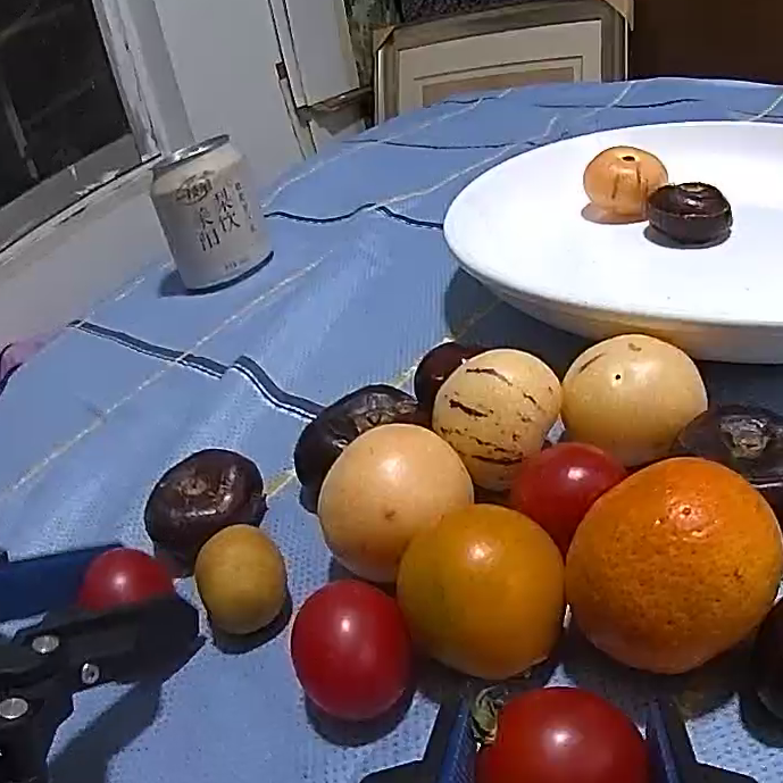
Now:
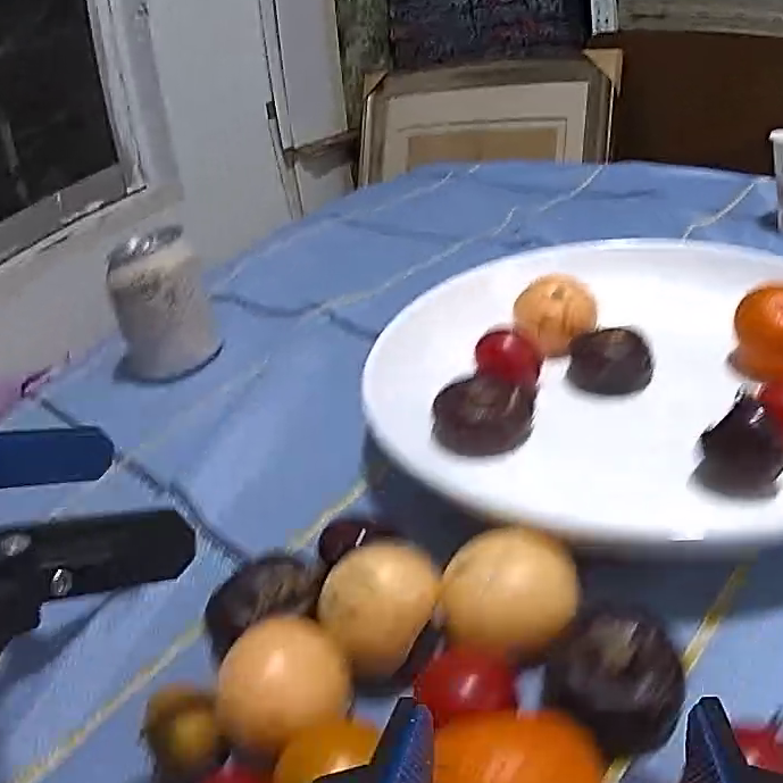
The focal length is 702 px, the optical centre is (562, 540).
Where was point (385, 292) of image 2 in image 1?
[438, 190]
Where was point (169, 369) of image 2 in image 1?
[220, 277]
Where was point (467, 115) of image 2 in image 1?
[481, 61]
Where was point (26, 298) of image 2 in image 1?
[47, 271]
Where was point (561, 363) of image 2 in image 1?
[638, 223]
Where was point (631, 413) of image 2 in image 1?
[719, 254]
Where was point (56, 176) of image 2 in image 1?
[67, 152]
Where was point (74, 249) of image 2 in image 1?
[92, 218]
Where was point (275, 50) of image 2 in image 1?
[281, 12]
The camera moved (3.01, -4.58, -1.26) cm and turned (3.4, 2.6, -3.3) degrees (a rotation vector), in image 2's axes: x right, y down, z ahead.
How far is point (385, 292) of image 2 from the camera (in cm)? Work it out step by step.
Same point in image 1: (438, 190)
Lens distortion: too large to triangulate
Depth ≈ 44.8 cm
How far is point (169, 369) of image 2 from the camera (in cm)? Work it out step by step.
Same point in image 1: (220, 277)
Lens distortion: too large to triangulate
Depth ≈ 38.7 cm
